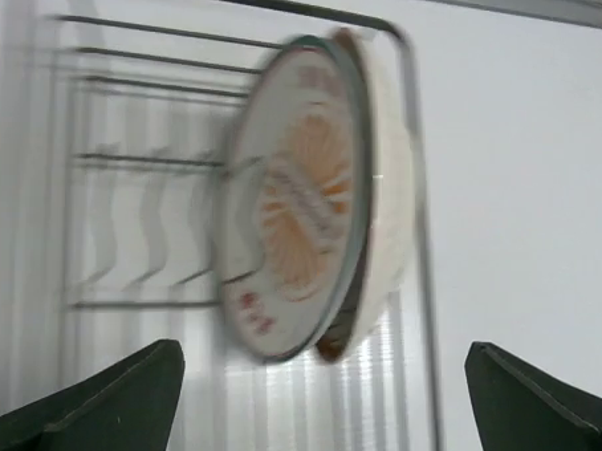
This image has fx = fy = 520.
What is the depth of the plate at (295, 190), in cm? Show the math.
Physical span ≈ 19.9 cm
Edge pixels: (273, 359), (316, 37)
Apparent span = √((316 − 273)² + (359 − 37)²) = 325 px
Depth = focal length × physical span ÷ apparent span = 520 × 19.9 ÷ 325 = 31.8 cm
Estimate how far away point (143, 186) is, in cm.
40.8
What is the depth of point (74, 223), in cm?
38.7
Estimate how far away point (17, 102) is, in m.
0.389
